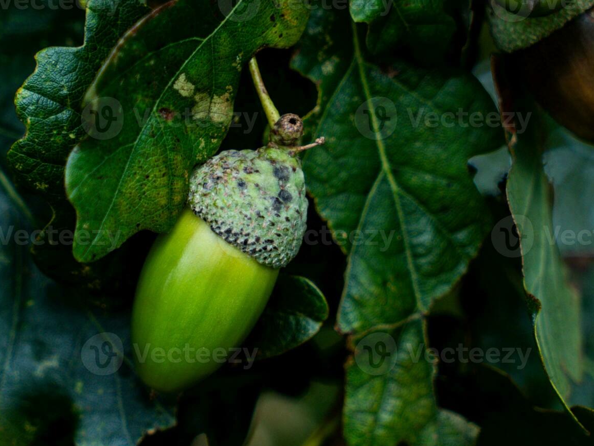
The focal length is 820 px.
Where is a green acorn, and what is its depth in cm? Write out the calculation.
Position in the image: (218, 259)
Edges: (151, 386), (297, 117)
Span in the image = √((297 − 151)² + (386 − 117)²) = 306 px
Actual span ≈ 3.2 cm
Distance from the camera = focal length × actual span / span in the image = 820 × 3.2 / 306 = 8.6 cm
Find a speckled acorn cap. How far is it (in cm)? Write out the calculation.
Position in the image: (255, 196)
Edges: (248, 254), (280, 117)
Span in the image = √((280 − 248)² + (254 − 117)²) = 141 px
Actual span ≈ 1.5 cm
Distance from the camera = focal length × actual span / span in the image = 820 × 1.5 / 141 = 8.7 cm
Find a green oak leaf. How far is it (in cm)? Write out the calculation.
Position in the image: (394, 173)
Edges: (346, 17), (416, 313)
Span in the image = √((416 − 346)² + (313 − 17)²) = 304 px
Actual span ≈ 3.6 cm
Distance from the camera = focal length × actual span / span in the image = 820 × 3.6 / 304 = 9.7 cm
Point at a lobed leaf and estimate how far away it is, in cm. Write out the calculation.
Position in the image: (543, 253)
Edges: (497, 72), (567, 400)
Span in the image = √((567 − 497)² + (400 − 72)²) = 335 px
Actual span ≈ 4.1 cm
Distance from the camera = focal length × actual span / span in the image = 820 × 4.1 / 335 = 10.0 cm
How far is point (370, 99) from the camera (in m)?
0.098
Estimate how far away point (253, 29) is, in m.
0.085
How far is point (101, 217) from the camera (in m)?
0.080
